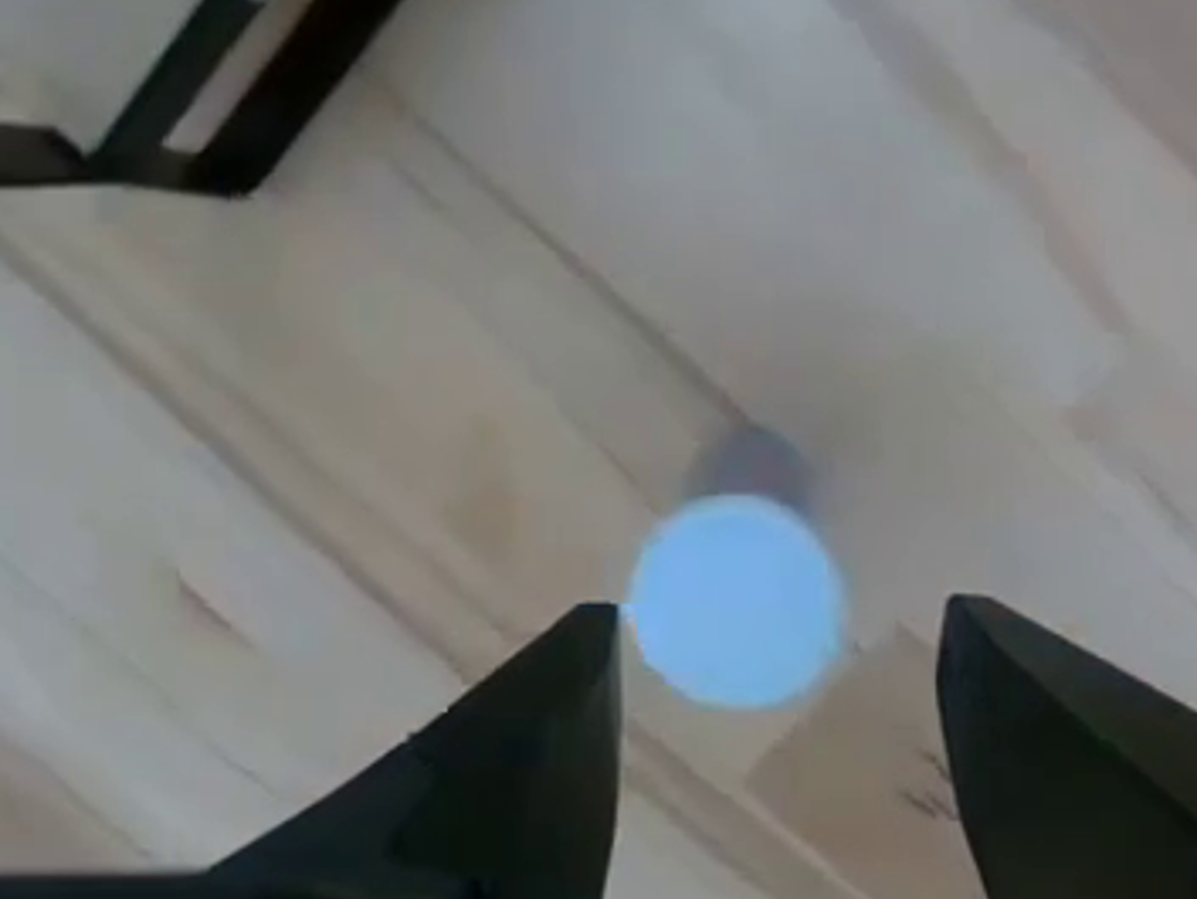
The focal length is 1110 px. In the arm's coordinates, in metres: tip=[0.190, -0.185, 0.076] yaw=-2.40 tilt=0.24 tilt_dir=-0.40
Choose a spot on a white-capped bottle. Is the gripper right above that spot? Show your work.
White-capped bottle: pixel (737, 598)
Where the gripper would land: (784, 582)
Offset right in the picture ≈ -0.006 m
Offset up in the picture ≈ -0.002 m
Picture right, in the arm's axes = (cos(yaw), sin(yaw)) = (cos(-2.40), sin(-2.40)) = (-0.737, -0.675)
Picture up, in the arm's axes = (-sin(yaw), cos(yaw)) = (0.675, -0.737)
Move = offset right × picture right + offset up × picture up = -0.006 × (-0.737, -0.675) + (-0.002) × (0.675, -0.737) = (0.003, 0.006) m
Target = tip + move = (0.190, -0.185) + (0.003, 0.006) = (0.193, -0.179) m
Distance to move = √(0.003² + 0.006²) = 0.007 m
Lined up (within 0.02 m)? 0.007 < 0.02, so yes
